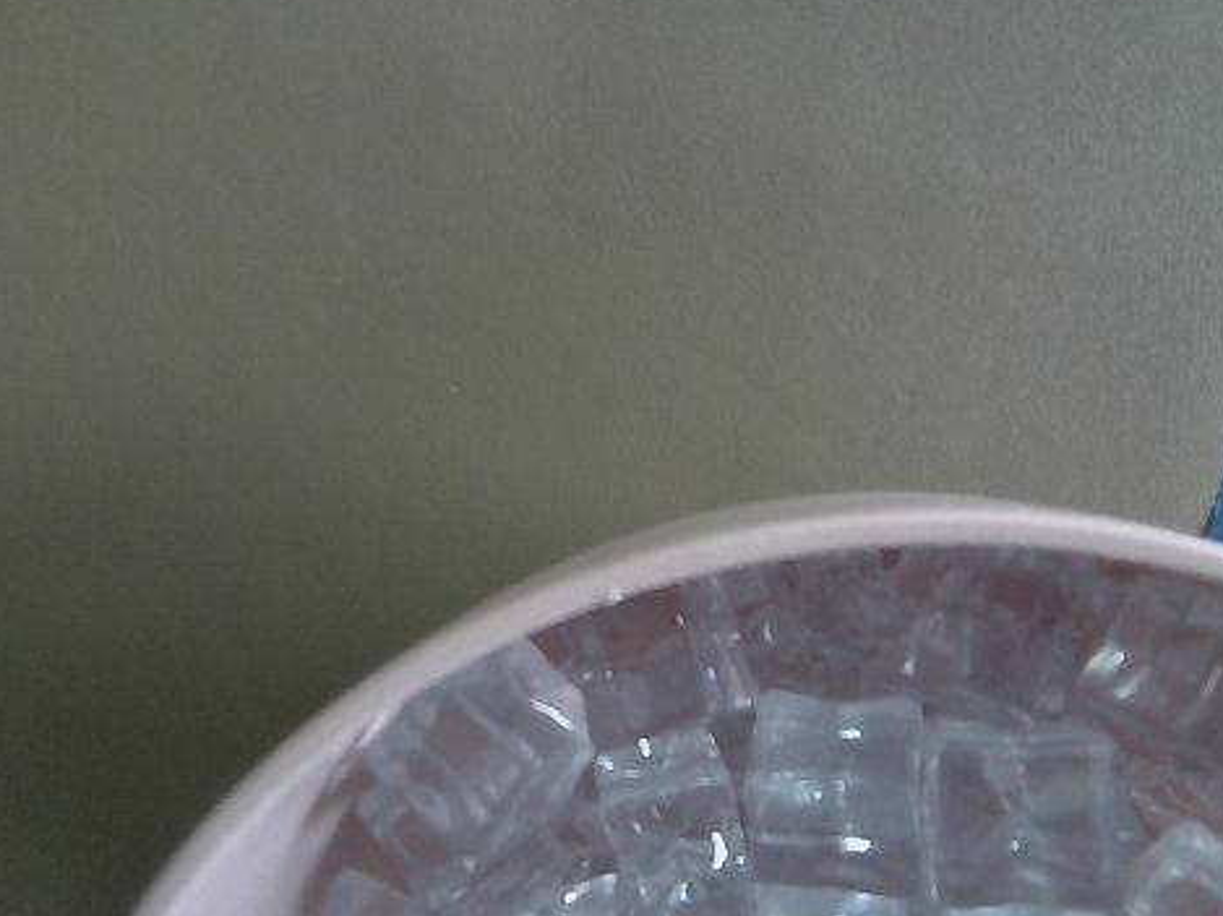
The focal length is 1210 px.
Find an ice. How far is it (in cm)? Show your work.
Position in the image: (830, 771)
Opposite edges: (827, 884), (838, 702)
Size in the image = √((838 − 827)² + (884 − 702)²) = 182 px
True size ≈ 2.5 cm
Distance from the camera = focal length × true size ÷ size in the image = 1210 × 2.5 ÷ 182 = 16.6 cm
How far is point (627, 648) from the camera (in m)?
0.171
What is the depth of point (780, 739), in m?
0.171
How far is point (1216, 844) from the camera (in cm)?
16.7
